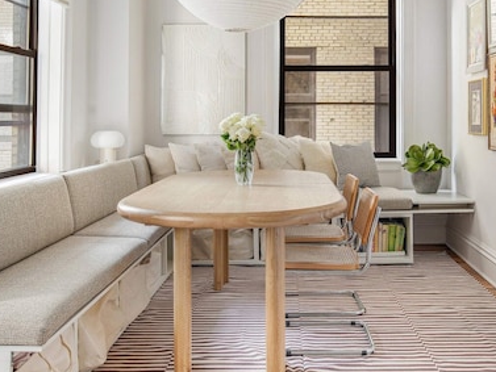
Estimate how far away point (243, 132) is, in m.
3.22
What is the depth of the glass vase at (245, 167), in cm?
330.7
